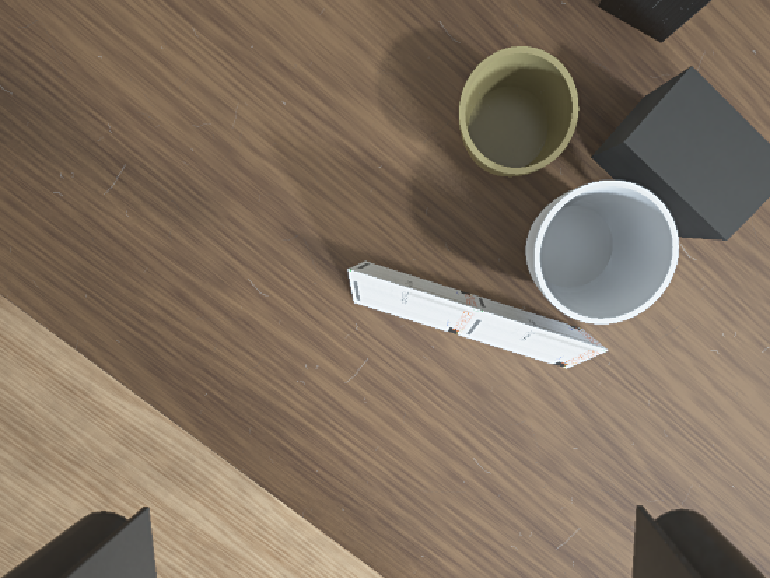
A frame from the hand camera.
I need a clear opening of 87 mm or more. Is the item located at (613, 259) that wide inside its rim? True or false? False.
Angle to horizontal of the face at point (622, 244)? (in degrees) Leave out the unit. 80
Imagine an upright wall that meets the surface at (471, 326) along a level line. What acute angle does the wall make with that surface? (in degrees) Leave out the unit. 27
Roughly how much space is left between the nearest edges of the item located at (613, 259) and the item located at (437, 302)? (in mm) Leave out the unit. 10
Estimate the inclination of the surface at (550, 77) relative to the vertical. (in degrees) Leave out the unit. 2
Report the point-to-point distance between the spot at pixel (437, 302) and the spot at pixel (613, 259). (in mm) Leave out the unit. 93
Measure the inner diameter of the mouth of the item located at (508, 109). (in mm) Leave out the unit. 43
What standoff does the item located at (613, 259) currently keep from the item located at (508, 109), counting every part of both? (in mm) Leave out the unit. 14
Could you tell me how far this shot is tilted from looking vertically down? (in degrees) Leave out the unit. 11
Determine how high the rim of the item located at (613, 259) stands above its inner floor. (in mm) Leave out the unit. 56
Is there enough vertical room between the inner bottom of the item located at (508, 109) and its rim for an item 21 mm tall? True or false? True.
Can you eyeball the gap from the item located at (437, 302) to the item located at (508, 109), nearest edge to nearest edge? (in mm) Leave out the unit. 57
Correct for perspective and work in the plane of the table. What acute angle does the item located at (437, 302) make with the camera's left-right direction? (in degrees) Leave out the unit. 16
